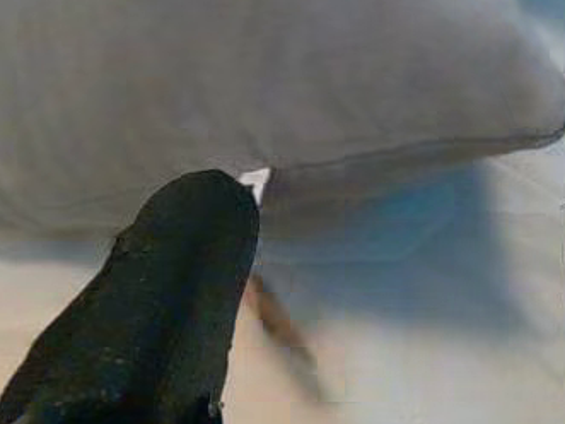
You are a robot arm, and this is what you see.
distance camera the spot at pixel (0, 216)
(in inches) 10.9 inches.
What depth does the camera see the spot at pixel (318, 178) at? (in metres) 0.201 metres.
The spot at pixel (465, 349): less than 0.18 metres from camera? Nope.
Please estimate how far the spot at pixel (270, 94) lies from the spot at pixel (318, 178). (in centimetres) 3.0 centimetres.
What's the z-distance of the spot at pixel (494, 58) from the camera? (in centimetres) 15.5 centimetres.
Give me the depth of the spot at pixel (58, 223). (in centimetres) 26.4 centimetres.
